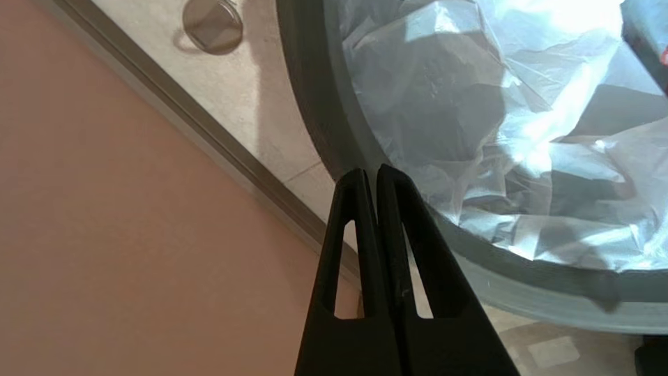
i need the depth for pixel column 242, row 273 roughly 45.7cm
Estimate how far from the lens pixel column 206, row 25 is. roughly 45.0cm
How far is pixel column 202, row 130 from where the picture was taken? roughly 50.0cm
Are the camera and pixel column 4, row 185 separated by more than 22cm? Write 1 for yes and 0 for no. 1
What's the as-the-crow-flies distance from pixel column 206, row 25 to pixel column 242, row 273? roughly 24.9cm
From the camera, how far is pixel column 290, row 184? roughly 56.6cm
